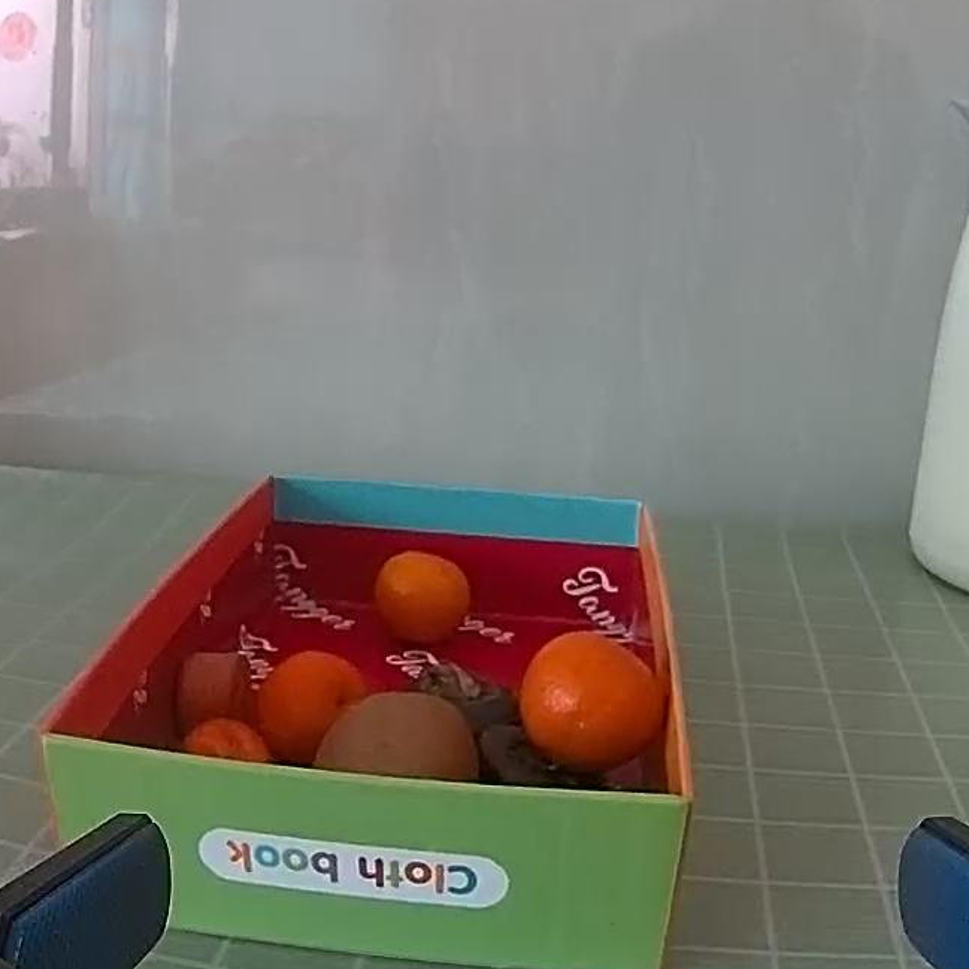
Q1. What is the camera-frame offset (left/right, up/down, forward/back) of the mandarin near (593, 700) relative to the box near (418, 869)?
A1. 1.7 inches to the right, 1.4 inches up and 1.7 inches forward

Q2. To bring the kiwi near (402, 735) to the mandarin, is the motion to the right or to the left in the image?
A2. Right

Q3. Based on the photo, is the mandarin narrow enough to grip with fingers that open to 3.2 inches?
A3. Yes

